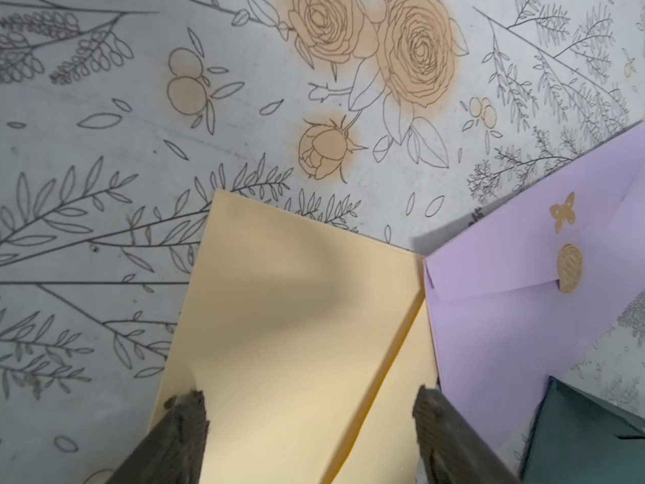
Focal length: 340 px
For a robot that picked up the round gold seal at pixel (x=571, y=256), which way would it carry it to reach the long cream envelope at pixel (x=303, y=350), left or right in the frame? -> Left.
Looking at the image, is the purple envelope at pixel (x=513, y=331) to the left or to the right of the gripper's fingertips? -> Right.
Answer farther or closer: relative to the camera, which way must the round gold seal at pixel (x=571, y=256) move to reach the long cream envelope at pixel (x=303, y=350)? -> Closer.
